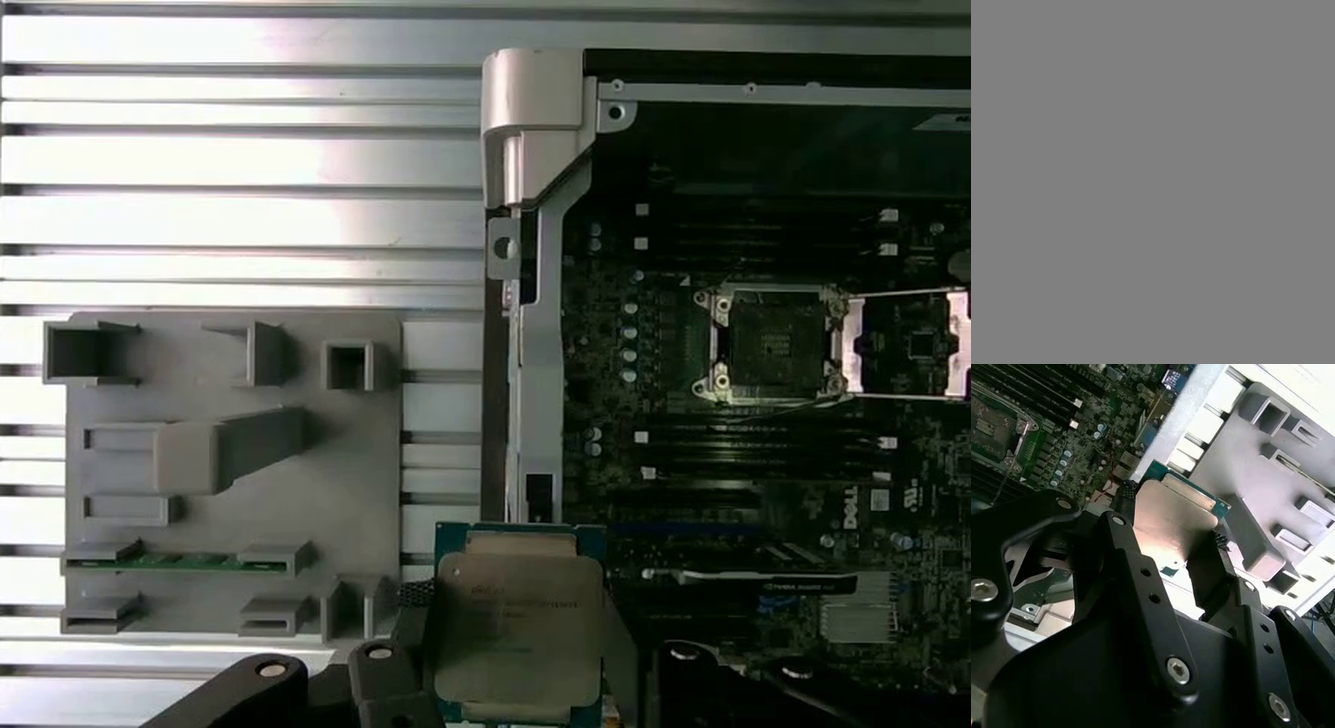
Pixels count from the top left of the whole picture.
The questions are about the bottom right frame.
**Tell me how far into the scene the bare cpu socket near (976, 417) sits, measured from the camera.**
31.9 cm

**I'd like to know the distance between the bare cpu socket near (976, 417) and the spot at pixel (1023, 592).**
19.9 cm

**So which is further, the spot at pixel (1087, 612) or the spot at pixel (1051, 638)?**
the spot at pixel (1087, 612)

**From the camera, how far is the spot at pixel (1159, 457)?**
20.1 cm

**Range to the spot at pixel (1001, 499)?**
36.9 cm

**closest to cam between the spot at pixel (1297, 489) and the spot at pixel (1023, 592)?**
the spot at pixel (1023, 592)

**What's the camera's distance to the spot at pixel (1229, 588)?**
12.1 cm

